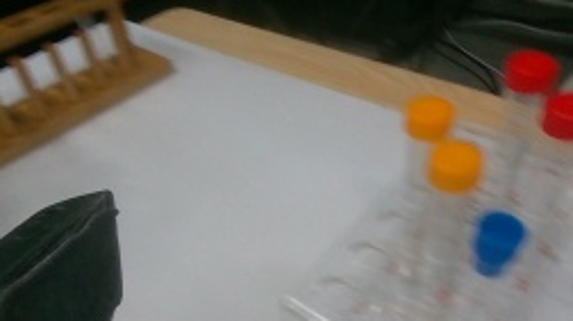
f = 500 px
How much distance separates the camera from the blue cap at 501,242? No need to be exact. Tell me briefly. In this image, the depth of the blue cap at 501,242 is roughly 16 cm.
